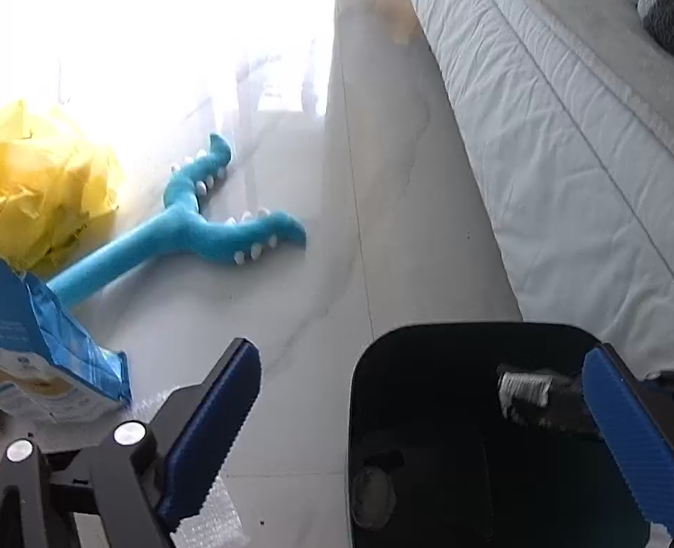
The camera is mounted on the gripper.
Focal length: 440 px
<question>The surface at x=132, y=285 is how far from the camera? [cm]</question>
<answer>62.1 centimetres</answer>
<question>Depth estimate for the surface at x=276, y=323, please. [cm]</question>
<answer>61.1 centimetres</answer>
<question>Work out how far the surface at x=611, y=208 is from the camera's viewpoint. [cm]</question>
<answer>29.6 centimetres</answer>
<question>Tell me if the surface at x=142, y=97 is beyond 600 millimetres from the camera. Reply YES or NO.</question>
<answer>YES</answer>
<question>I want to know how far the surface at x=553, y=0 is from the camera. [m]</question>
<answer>0.386 metres</answer>
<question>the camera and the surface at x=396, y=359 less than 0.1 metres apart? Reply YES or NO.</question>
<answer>NO</answer>
